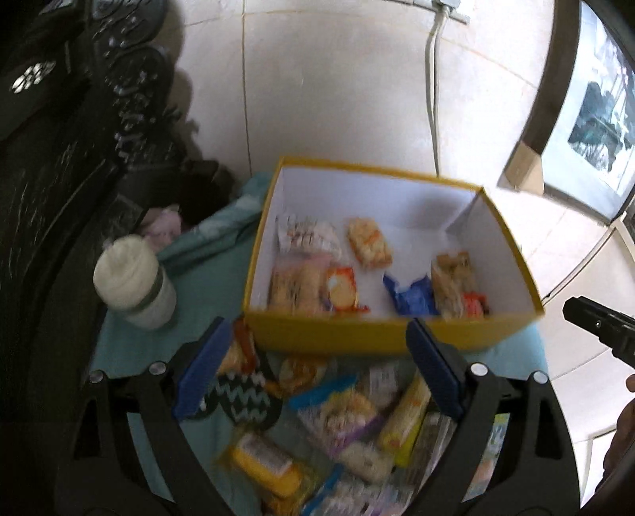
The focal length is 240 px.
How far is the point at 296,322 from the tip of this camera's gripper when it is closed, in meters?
0.054

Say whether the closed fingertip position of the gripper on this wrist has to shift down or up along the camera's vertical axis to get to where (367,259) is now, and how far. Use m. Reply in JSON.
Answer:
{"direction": "up", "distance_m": 0.024}

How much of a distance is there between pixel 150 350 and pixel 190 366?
10.22 inches

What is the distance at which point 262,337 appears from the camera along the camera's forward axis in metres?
0.217

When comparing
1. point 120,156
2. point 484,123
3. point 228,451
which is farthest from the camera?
point 484,123

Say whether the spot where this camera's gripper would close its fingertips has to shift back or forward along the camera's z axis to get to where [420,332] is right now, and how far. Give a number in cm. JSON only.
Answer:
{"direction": "back", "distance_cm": 3.6}

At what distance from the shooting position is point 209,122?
0.322 metres

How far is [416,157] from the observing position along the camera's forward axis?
1.190 ft

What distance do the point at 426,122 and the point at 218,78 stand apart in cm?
31.8

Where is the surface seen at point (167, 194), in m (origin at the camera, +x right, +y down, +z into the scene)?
(-0.237, -0.092, 0.327)

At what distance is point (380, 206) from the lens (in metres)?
0.371

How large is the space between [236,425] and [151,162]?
1.203 feet

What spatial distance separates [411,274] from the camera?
347mm

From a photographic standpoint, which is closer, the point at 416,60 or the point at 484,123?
the point at 416,60

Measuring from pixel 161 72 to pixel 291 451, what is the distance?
1.485 ft

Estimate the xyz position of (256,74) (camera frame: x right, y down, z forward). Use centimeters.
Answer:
(-8.4, -24.7, 26.6)

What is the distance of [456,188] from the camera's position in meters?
0.328

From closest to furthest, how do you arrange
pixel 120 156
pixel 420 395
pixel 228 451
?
pixel 228 451 → pixel 420 395 → pixel 120 156

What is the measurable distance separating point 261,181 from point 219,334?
0.318 metres

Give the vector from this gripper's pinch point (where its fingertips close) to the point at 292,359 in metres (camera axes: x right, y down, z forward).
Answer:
(-0.026, 0.083, 0.119)

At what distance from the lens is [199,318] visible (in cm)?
28.2

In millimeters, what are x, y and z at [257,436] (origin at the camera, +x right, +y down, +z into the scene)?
(-59, 185, 188)

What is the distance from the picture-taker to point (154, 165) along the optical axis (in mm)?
288

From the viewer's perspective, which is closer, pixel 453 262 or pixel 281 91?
pixel 281 91

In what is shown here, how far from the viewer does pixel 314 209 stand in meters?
0.382

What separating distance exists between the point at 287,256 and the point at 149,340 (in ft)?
0.726

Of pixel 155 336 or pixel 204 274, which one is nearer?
pixel 155 336
